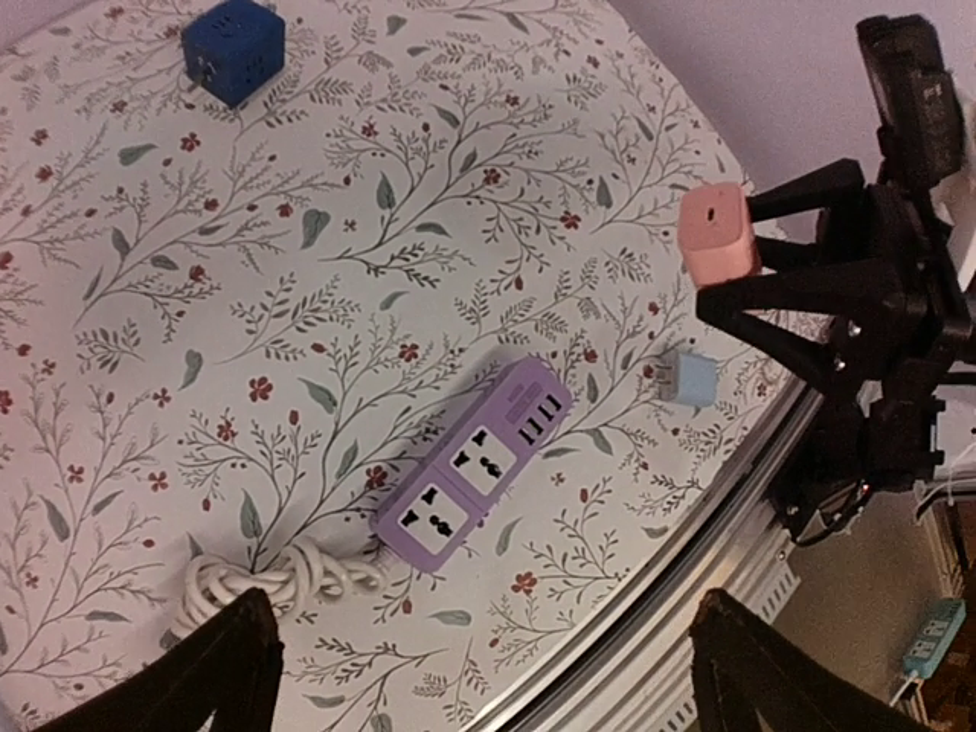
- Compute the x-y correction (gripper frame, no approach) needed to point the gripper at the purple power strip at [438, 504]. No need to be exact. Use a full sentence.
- In the gripper's own frame, pointing the fingers straight at the purple power strip at [438, 504] calls for a shift of 3 centimeters to the left and 13 centimeters down.
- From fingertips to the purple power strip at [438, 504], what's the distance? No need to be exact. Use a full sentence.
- Measured from the fingertips, the purple power strip is 23 centimeters away.
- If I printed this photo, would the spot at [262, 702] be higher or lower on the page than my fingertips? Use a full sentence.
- The spot at [262, 702] is lower in the photo.
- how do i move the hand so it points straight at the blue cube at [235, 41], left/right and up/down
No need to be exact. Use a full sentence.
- In its own frame, the gripper should go toward the blue cube at [235, 41] by 18 centimeters to the left and 17 centimeters up.
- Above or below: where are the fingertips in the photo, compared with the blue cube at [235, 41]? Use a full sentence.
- The fingertips appear below the blue cube at [235, 41] in the photo.
